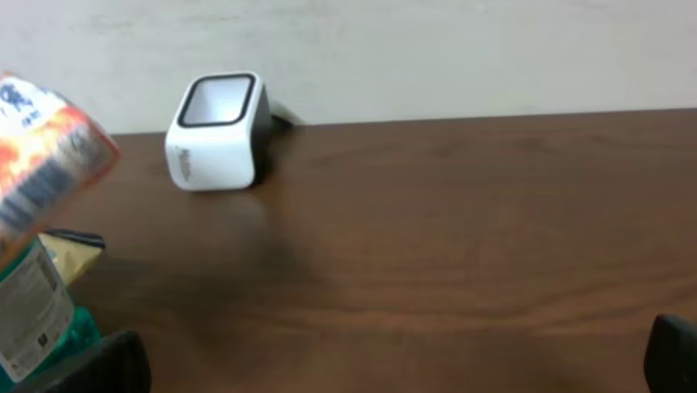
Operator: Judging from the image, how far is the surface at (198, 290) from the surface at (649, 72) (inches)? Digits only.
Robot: 20.0
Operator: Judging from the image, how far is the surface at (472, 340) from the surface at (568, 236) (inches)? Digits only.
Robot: 5.2
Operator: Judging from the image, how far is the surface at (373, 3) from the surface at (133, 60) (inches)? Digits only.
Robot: 12.0
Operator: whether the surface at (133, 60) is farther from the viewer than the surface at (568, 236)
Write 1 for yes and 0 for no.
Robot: 1
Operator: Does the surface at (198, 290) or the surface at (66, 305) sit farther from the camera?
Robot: surface at (198, 290)
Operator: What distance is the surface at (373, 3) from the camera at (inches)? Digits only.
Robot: 21.0
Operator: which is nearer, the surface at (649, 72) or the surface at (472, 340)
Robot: surface at (472, 340)
